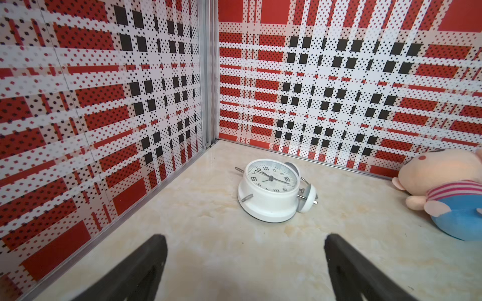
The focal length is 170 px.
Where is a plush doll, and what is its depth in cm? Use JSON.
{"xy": [440, 177], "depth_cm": 30.6}
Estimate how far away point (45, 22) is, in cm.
18.6
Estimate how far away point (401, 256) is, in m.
0.25
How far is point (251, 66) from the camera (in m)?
0.47
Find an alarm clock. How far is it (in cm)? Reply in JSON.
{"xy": [270, 199], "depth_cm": 26.5}
